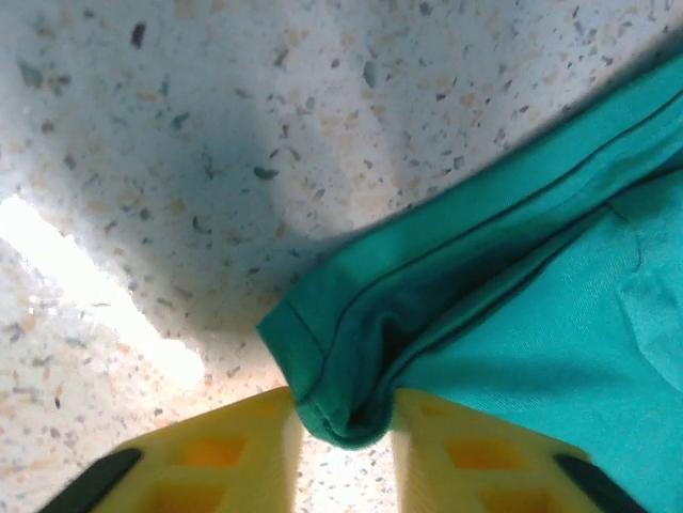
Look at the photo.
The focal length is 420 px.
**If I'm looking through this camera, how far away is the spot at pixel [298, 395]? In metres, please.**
0.083 metres

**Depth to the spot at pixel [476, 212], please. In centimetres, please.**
9.3 centimetres

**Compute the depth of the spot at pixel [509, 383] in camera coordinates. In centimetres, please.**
12.0 centimetres

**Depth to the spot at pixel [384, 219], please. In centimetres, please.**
9.2 centimetres

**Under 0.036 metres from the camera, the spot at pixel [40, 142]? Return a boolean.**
false

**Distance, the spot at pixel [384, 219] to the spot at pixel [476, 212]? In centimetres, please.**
2.1 centimetres

